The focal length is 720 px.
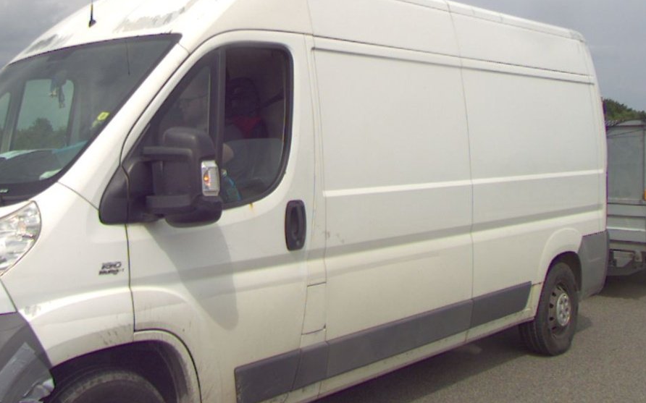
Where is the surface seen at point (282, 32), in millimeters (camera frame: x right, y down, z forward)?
(-184, -760, 3341)

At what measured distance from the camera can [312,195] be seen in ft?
11.3

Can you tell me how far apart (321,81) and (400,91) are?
2.01 ft

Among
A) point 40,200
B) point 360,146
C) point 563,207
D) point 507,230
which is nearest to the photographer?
point 40,200

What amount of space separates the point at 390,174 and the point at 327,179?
0.53 m

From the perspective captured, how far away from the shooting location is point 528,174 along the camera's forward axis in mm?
5177

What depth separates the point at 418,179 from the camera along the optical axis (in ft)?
13.6

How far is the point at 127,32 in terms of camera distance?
3813 mm

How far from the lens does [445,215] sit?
172 inches

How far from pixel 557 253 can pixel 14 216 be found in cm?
399

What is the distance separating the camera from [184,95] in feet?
9.88

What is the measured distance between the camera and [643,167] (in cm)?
786

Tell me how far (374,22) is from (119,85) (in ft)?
4.66

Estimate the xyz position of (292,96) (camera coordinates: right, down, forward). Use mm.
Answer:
(-167, -543, 3885)

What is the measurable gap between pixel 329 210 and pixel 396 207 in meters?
0.57

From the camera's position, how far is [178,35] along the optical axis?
3429 millimetres

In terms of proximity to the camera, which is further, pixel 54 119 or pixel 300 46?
pixel 54 119

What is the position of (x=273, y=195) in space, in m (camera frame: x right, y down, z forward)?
(-0.23, -0.03, 3.31)

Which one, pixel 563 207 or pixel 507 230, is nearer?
pixel 507 230

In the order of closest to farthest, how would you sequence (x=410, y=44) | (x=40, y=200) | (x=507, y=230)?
(x=40, y=200) → (x=410, y=44) → (x=507, y=230)

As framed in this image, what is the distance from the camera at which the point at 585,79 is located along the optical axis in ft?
20.0

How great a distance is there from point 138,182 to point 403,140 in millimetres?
1753

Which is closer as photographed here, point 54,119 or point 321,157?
point 321,157
